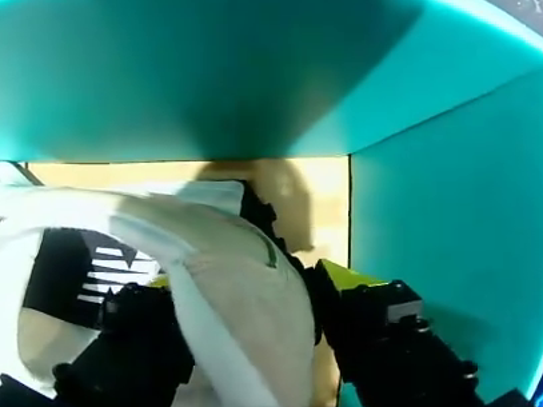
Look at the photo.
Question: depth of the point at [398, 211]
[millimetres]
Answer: 119 millimetres

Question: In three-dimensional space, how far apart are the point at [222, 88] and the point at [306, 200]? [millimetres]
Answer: 111 millimetres

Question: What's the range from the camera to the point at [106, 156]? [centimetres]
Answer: 12.8 centimetres

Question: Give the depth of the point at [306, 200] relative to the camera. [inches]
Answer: 6.5 inches

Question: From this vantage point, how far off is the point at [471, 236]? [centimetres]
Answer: 7.5 centimetres

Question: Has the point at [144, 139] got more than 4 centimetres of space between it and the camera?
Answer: yes

